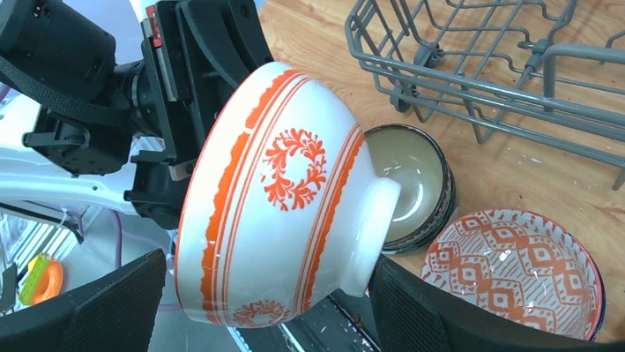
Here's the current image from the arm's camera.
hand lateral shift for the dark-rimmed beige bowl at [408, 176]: 13cm right.
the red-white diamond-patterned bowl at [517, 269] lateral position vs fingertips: 20cm right.
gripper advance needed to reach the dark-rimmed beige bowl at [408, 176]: 18cm.
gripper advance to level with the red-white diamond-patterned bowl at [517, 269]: 8cm.
